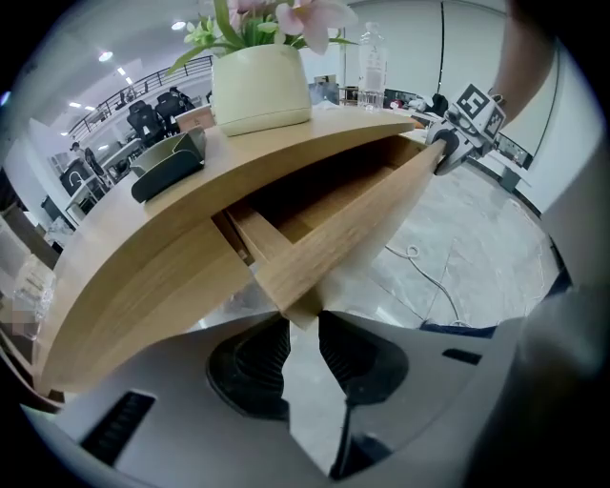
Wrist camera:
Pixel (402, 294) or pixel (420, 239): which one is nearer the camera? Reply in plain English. Looking at pixel (402, 294) and pixel (420, 239), the camera sits closer to pixel (402, 294).
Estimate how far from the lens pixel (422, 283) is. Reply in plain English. The camera sees pixel (422, 283) at a depth of 17.7 in.
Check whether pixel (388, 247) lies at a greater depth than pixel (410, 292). yep
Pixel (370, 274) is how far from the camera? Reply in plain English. By my estimate, pixel (370, 274) is 19.7 in from the camera.
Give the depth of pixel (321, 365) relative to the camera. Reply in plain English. Pixel (321, 365) has a depth from the camera of 13.3 in.
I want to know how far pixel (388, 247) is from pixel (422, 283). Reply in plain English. The estimated distance from pixel (422, 283) to pixel (388, 247) is 7.9 in.
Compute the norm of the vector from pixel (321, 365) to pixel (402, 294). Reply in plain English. Pixel (321, 365) and pixel (402, 294) are 14.2 in apart.
